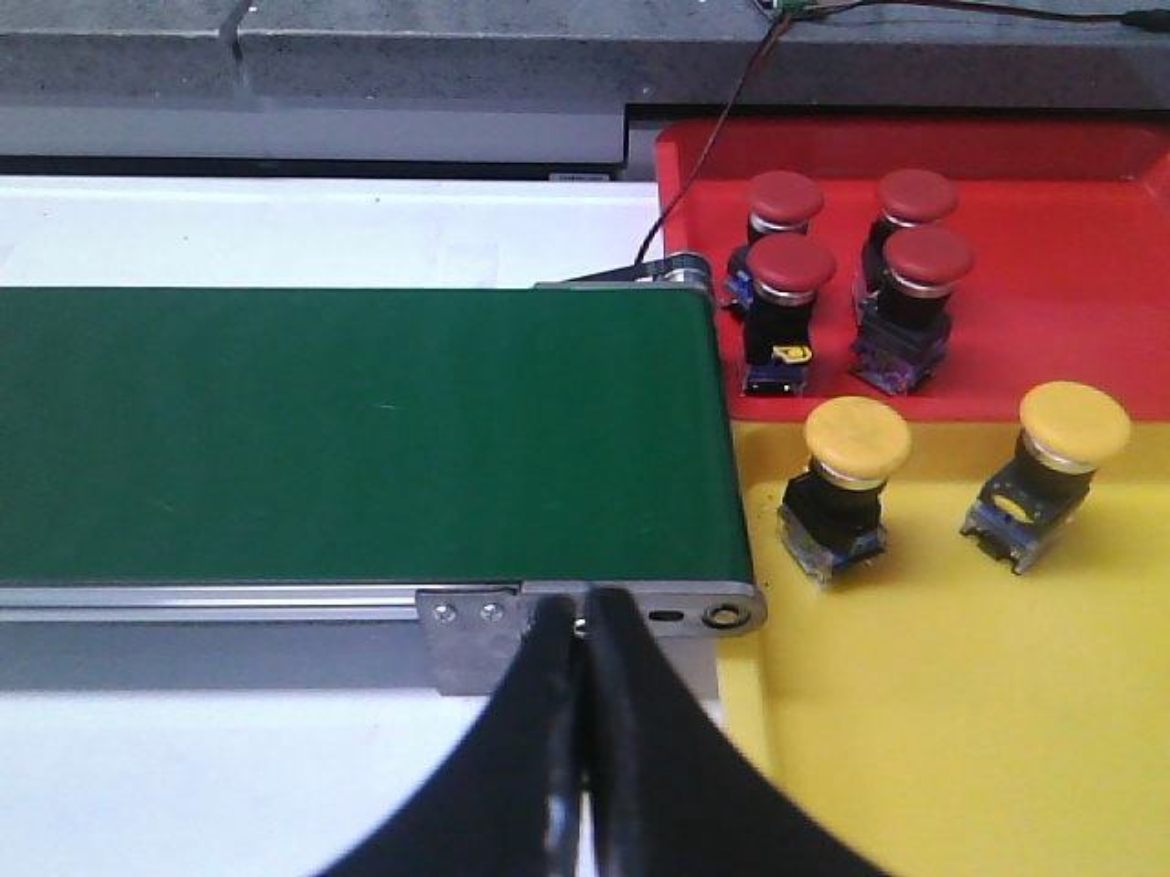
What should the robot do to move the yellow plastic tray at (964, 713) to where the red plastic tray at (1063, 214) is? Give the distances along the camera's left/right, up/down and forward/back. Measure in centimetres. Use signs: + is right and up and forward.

15.1, 23.1, 21.6

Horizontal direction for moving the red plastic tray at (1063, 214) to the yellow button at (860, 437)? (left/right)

left

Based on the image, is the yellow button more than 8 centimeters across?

No.

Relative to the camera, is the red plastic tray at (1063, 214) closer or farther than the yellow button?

farther

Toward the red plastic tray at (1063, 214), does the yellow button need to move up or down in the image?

up

